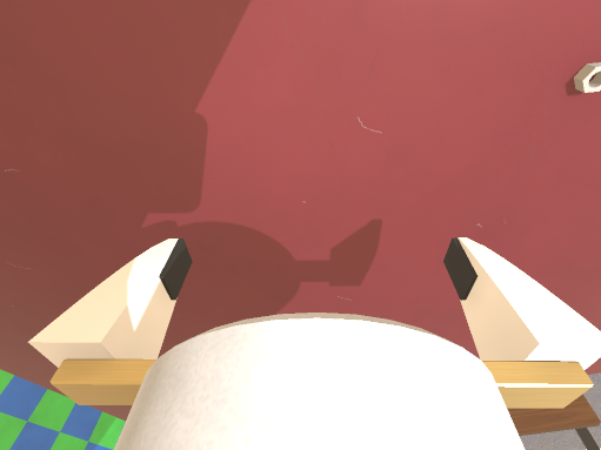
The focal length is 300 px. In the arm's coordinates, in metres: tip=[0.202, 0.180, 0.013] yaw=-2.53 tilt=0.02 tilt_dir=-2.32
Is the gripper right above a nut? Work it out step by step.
Nut: pixel (596, 81)
Where the gripper would land: (314, 189)
Gap right in the picture ≈ 0.112 m
Gap up in the picture ≈ 0.051 m
Picture right, in the arm's axes = (cos(yaw), sin(yaw)) = (cos(-2.53), sin(-2.53)) = (-0.819, -0.574)
Picture up, in the arm's axes = (-sin(yaw), cos(yaw)) = (0.574, -0.819)
Move = gap right × picture right + gap up × picture up = 0.112 × (-0.819, -0.574) + 0.051 × (0.574, -0.819) = (-0.062, -0.106) m
New position = tip + move = (0.202, 0.180) + (-0.062, -0.106) = (0.140, 0.074) m
Length of the move = √((-0.062)² + (-0.106)²) = 0.123 m
Lined up (within 0.02 m)? 0.123 ≥ 0.02, so no
